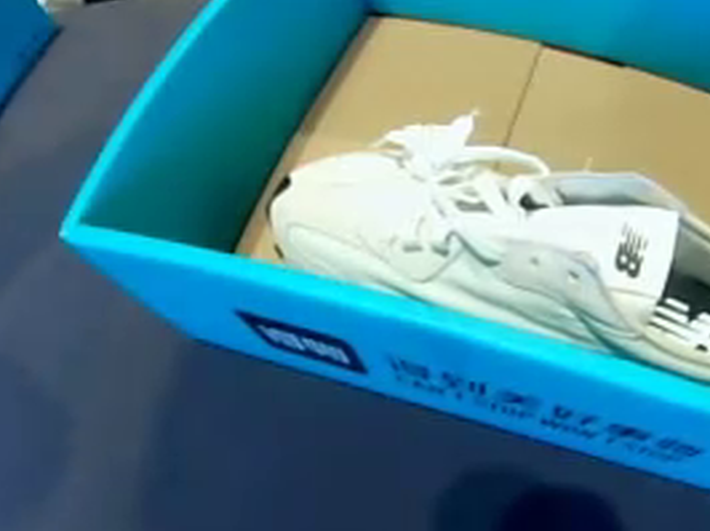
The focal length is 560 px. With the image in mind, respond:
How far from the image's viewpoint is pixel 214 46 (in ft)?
0.946

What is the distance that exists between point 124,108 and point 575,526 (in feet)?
1.595

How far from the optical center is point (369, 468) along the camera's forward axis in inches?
11.53

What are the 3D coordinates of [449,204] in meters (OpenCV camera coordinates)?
(0.040, -0.027, 0.242)

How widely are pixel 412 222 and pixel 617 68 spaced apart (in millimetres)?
249

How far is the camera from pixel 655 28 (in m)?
0.337

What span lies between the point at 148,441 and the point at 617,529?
286 millimetres

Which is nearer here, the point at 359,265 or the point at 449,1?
the point at 359,265

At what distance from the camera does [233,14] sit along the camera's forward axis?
29.3 centimetres

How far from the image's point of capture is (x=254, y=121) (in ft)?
1.158

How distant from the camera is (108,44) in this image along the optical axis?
53.3cm

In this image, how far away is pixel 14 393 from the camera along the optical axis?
37.0cm

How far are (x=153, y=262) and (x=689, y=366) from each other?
221 mm

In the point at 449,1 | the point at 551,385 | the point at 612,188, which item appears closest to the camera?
the point at 551,385

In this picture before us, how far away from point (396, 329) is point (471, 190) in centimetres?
9.1

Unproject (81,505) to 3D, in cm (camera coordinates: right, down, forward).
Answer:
(-19.1, 14.2, 32.0)

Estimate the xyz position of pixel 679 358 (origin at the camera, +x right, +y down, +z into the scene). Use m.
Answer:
(0.131, 0.033, 0.199)

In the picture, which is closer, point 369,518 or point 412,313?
point 412,313

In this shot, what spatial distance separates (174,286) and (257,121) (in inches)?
5.99

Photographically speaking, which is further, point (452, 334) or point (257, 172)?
point (257, 172)

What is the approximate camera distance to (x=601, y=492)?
10.27 inches

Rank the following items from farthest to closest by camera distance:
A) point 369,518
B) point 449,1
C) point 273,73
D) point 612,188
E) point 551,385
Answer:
point 449,1 > point 273,73 > point 369,518 > point 612,188 > point 551,385

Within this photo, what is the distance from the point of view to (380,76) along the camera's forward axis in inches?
16.17
